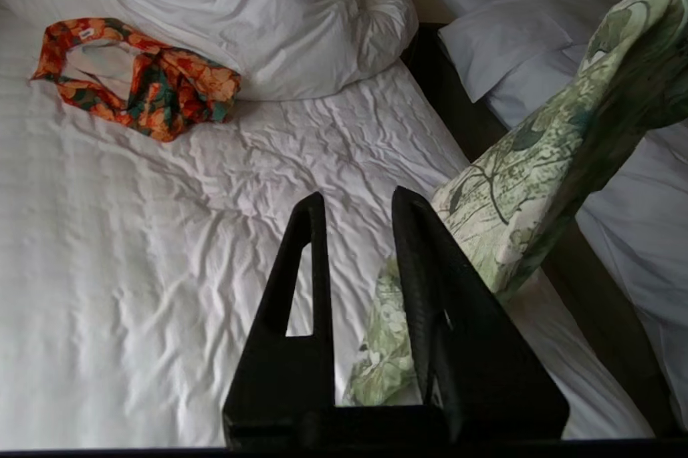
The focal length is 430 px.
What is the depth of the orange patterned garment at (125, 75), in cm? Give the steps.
Real size ≈ 44.8 cm
Edge pixels: (43, 40), (224, 118)
Apparent size = √((224 - 43)² + (118 - 40)²) = 197 px
Distance = focal length · real size / apparent size = 430 · 44.8 / 197 = 97.8 cm
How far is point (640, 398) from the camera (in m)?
1.511
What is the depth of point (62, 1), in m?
0.997
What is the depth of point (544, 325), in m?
0.863
